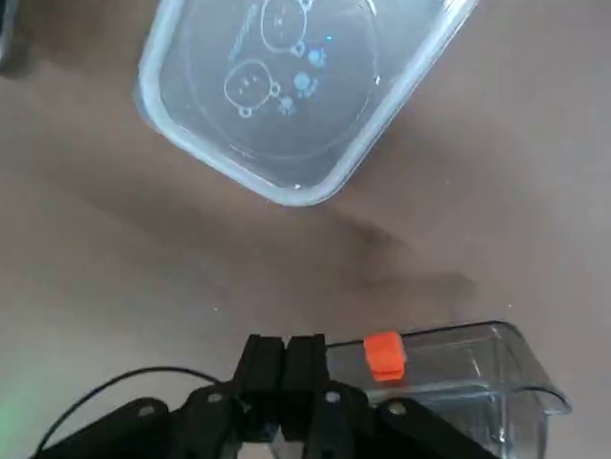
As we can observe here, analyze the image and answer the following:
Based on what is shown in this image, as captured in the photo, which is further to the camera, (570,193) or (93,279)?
(93,279)

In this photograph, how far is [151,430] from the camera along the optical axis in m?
0.092

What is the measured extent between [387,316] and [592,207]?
0.131 metres

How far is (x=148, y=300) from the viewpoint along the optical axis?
0.844 feet

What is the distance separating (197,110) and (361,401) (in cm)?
15.6

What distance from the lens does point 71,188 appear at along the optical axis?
0.722 ft

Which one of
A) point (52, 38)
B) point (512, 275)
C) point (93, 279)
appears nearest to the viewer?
point (52, 38)

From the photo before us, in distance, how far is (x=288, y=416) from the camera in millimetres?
112

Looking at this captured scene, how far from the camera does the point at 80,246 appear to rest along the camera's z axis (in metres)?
0.239

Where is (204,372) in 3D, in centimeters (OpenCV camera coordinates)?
(-7.7, 10.9, 28.7)

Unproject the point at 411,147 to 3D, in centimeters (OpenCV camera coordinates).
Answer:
(5.4, -4.2, 19.3)

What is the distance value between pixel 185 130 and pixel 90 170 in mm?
64

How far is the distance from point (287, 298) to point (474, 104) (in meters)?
0.155

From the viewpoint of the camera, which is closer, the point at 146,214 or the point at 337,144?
the point at 337,144

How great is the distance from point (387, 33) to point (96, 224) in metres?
0.194

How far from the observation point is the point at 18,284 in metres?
0.259

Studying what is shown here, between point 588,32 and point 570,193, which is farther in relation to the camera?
point 570,193

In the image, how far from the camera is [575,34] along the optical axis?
16.3 cm

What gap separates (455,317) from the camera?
24.2cm

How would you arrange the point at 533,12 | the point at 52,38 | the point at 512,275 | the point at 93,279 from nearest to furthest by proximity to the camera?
the point at 533,12, the point at 52,38, the point at 512,275, the point at 93,279

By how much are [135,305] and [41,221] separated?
0.256ft

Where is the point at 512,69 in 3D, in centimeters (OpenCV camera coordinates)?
(9.5, -7.3, 17.2)

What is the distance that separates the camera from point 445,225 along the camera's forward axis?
0.212 m
